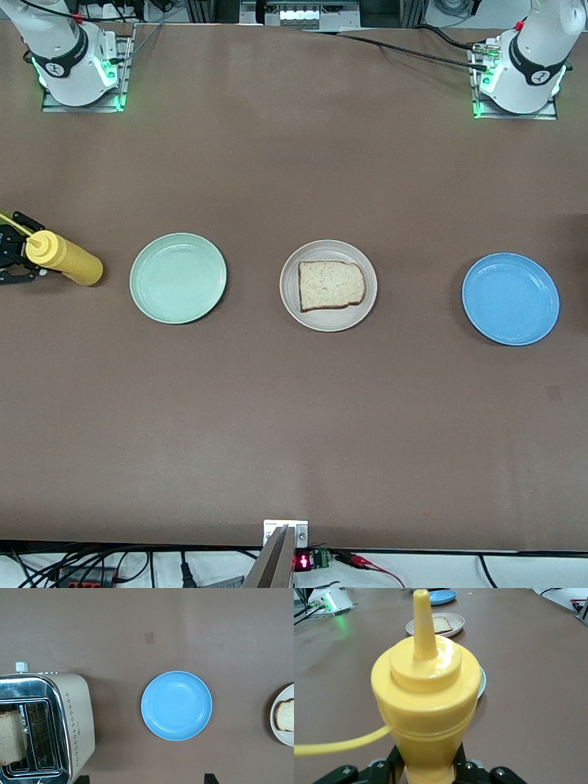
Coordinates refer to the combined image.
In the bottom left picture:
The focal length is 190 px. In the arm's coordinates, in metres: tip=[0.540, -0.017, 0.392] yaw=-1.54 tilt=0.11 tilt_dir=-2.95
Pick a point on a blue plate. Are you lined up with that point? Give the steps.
Blue plate: pixel (176, 706)
Where the gripper would land: (154, 701)
Error right in the image ~ 0.063 m
Error up in the image ~ -0.016 m
Image right, in the arm's axes = (cos(yaw), sin(yaw)) = (cos(-1.54), sin(-1.54)) = (0.031, -1.000)
Image up, in the arm's axes = (-sin(yaw), cos(yaw)) = (1.000, 0.031)
Move = error right * image right + error up * image up = 0.063 * (0.031, -1.000) + (-0.016) * (1.000, 0.031) = (-0.014, -0.063) m
Target = tip + move = (0.540, -0.017) + (-0.014, -0.063) = (0.526, -0.080) m
Distance to move = sqrt((-0.014)**2 + (-0.063)**2) = 0.065 m
Lined up (within 0.02 m)? 0.065 >= 0.02, so no
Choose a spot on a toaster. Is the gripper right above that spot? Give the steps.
Toaster: pixel (42, 734)
Where the gripper would land: (154, 701)
Error right in the image ~ -0.231 m
Error up in the image ~ -0.036 m
Image right, in the arm's axes = (cos(yaw), sin(yaw)) = (cos(-1.54), sin(-1.54)) = (0.031, -1.000)
Image up, in the arm's axes = (-sin(yaw), cos(yaw)) = (1.000, 0.031)
Move = error right * image right + error up * image up = -0.231 * (0.031, -1.000) + (-0.036) * (1.000, 0.031) = (-0.043, 0.230) m
Target = tip + move = (0.540, -0.017) + (-0.043, 0.230) = (0.497, 0.213) m
Distance to move = sqrt((-0.043)**2 + 0.230**2) = 0.234 m
Lined up (within 0.02 m)? 0.234 >= 0.02, so no
